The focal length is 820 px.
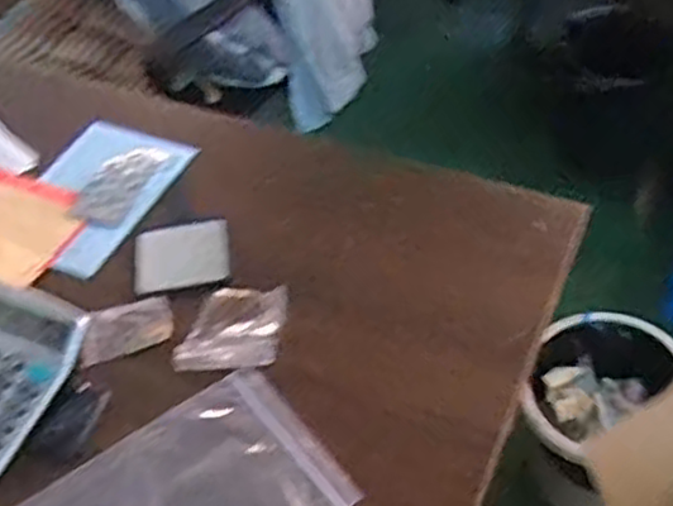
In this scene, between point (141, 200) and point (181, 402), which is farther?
point (141, 200)

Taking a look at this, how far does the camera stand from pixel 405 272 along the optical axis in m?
0.819

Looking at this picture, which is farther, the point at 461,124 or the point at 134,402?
the point at 461,124

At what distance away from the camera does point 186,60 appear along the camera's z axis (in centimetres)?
158.5

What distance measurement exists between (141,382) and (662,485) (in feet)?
1.481

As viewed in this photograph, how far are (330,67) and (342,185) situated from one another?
2.839ft

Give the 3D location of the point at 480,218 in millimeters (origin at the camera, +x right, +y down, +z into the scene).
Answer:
(148, -35, 840)

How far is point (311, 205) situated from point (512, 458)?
615 millimetres

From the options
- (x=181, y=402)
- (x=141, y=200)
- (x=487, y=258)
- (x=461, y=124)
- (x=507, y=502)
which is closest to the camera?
(x=181, y=402)

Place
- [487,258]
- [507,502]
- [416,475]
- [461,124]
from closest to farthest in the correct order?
1. [416,475]
2. [487,258]
3. [507,502]
4. [461,124]

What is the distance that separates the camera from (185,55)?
1.579 m

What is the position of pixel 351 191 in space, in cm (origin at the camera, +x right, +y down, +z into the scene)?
(1.8, -6.3, 89.2)

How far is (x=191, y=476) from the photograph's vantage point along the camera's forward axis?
2.221 ft

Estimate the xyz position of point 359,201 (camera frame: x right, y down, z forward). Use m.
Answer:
(0.027, -0.052, 0.879)

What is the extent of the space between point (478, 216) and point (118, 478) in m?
0.421

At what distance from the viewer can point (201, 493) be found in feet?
2.183

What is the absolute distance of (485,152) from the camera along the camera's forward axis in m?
2.065

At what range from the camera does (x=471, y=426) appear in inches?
26.71

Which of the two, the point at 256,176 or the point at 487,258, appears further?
the point at 256,176

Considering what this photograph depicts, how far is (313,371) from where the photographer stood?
738mm

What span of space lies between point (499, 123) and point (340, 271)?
51.10 inches

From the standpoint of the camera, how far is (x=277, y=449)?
2.243 feet

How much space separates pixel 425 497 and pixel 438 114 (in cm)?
154.3
